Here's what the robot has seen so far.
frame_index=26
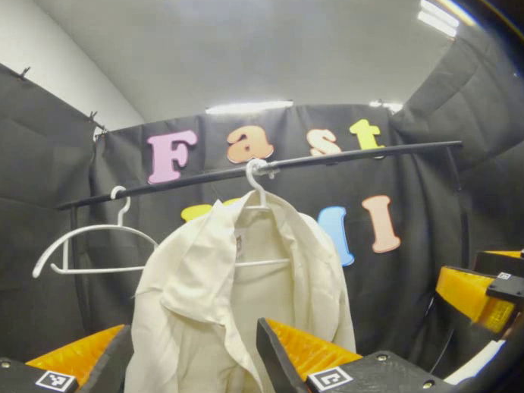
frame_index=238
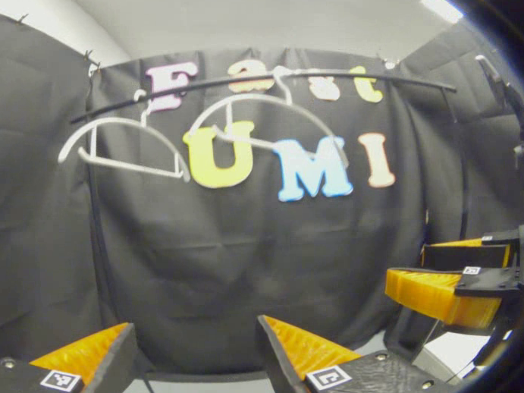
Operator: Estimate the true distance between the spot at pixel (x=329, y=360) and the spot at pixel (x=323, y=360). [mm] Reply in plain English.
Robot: Somewhere around 3 millimeters.
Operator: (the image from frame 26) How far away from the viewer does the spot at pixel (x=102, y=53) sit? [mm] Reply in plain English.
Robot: The depth is 1750 millimeters.
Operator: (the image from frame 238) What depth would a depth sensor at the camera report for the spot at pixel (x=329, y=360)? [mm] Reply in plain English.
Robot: The camera is 84 millimeters from the spot at pixel (x=329, y=360).
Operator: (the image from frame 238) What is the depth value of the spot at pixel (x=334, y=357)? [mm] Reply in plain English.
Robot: The spot at pixel (x=334, y=357) sits about 85 millimeters away.
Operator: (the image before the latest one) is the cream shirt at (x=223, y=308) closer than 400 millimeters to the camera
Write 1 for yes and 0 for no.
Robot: 1
